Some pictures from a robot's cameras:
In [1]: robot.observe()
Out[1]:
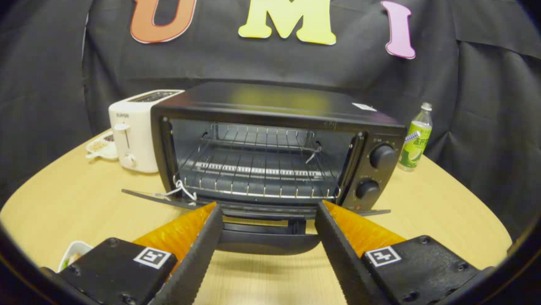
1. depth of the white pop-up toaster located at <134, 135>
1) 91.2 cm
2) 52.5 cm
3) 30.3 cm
3
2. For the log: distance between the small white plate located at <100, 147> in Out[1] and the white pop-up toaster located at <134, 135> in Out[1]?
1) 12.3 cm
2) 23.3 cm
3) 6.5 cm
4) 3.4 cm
2
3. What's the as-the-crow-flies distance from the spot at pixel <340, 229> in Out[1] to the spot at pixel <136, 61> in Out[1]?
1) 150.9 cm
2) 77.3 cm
2
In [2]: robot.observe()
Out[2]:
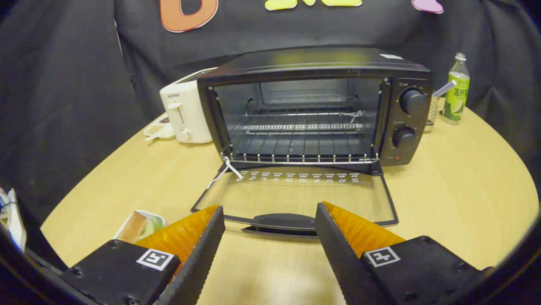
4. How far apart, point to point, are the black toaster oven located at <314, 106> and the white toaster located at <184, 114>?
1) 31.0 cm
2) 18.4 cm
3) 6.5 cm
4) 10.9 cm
1
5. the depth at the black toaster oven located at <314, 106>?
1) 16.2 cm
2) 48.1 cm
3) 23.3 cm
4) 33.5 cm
2
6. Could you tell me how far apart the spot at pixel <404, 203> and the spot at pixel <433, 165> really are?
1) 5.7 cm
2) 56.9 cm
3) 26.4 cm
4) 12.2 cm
4
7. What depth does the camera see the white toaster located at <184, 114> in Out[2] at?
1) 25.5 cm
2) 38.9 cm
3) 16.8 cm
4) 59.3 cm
2
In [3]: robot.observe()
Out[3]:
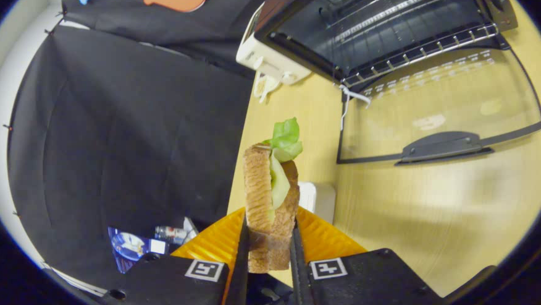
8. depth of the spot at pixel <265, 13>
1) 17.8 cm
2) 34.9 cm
1
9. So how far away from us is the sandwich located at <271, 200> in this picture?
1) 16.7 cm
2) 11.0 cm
2
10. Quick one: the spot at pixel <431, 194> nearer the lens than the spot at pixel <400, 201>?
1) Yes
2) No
1
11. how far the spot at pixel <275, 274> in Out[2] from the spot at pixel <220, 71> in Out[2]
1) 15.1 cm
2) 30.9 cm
2
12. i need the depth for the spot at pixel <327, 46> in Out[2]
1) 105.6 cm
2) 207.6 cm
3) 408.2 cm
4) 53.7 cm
4
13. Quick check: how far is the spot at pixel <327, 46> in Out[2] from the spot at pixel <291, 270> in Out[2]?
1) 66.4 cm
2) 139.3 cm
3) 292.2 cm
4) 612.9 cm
1
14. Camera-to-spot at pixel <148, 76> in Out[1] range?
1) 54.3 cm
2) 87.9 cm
1
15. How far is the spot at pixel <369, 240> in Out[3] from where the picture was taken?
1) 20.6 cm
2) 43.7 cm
1
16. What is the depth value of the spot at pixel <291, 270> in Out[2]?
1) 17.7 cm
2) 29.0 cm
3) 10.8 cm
1
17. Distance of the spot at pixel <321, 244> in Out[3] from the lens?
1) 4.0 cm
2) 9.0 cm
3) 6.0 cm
2
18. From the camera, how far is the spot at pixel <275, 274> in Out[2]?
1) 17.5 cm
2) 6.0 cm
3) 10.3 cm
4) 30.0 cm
1
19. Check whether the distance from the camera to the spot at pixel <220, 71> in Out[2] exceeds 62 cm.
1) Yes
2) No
2
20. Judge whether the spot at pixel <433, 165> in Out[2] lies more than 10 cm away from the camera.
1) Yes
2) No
1
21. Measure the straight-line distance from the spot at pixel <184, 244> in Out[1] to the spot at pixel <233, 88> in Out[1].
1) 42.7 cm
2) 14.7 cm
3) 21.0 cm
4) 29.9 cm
4
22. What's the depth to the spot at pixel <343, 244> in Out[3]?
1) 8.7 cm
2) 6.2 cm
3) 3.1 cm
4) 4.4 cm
1
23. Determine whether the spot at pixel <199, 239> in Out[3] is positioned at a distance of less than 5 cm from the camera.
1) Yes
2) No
2
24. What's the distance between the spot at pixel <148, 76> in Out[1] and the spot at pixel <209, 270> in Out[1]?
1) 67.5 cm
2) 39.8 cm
1
